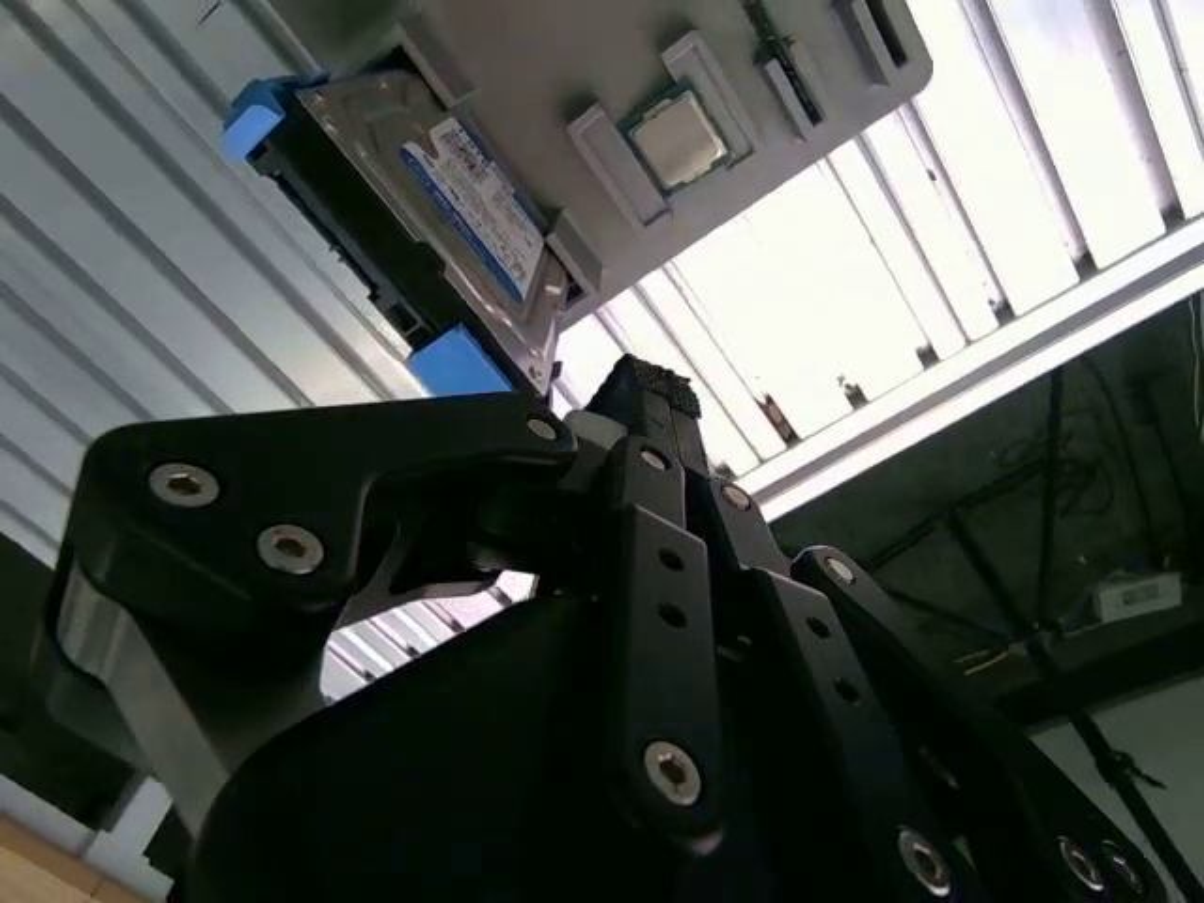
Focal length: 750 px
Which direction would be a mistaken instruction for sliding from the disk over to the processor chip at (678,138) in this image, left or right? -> left
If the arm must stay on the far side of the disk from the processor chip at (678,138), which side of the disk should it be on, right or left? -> left
